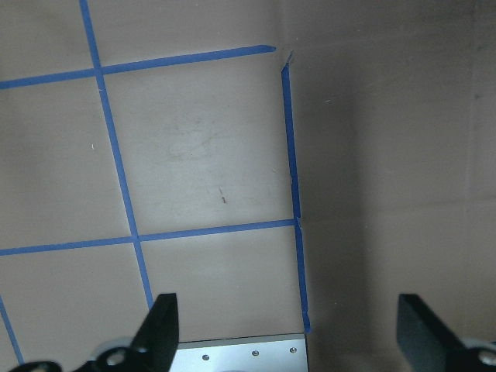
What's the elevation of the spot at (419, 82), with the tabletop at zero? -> Approximately 0 mm
